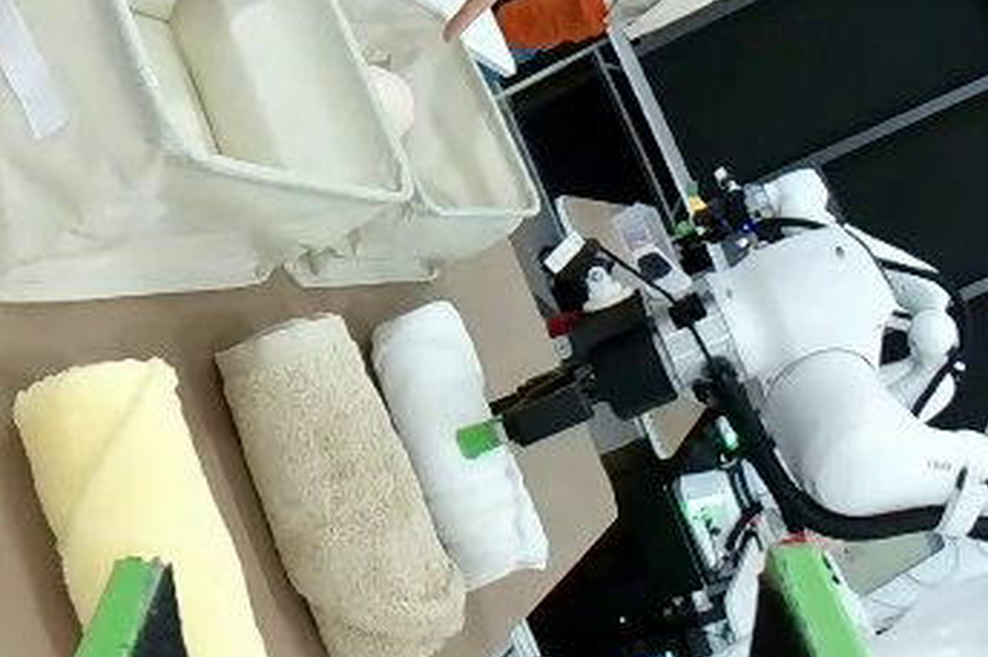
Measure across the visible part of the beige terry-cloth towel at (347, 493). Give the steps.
True size ≈ 8.7 cm
Edges: (273, 527), (410, 466)
Apparent size = √((410 − 273)² + (527 − 466)²) = 150 px
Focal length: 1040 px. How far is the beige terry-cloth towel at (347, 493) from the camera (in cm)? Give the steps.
Depth = focal length × true size / apparent size = 1040 × 8.7 / 150 = 60.3 cm
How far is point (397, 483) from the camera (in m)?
0.589
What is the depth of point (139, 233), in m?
0.496
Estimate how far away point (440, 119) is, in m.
0.983
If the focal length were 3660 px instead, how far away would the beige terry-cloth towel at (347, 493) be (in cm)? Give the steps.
Depth = focal length × true size / apparent size = 3660 × 8.7 / 150 = 212.3 cm
